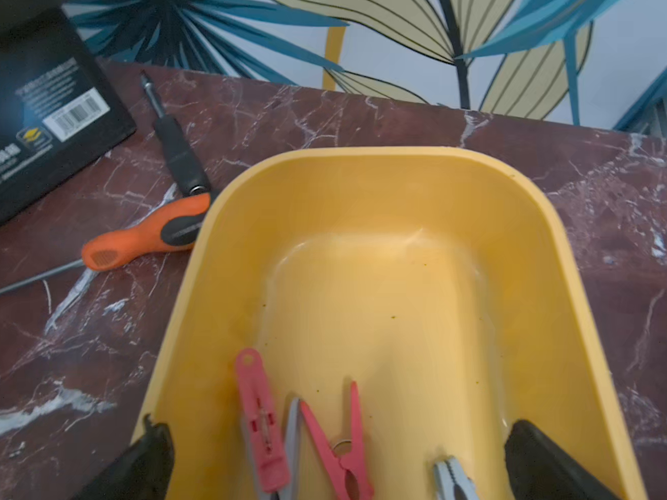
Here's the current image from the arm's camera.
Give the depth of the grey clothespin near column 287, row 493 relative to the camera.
15.3 cm
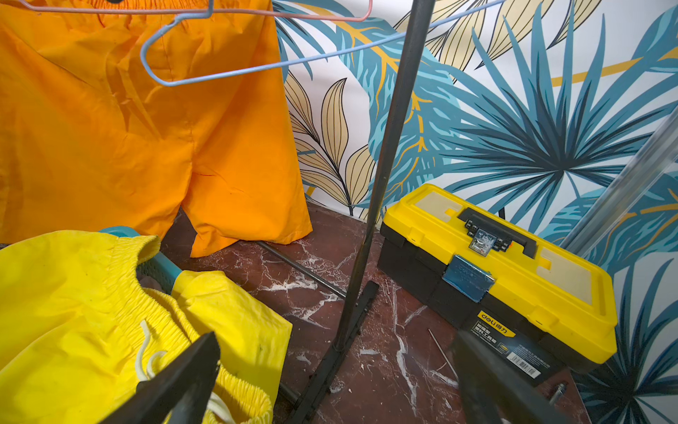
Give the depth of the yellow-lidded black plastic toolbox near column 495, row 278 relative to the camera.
37.5 cm
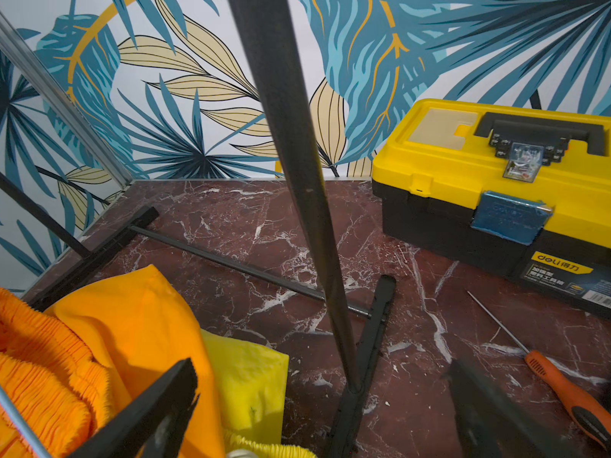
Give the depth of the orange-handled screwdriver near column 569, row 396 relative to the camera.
26.3 cm
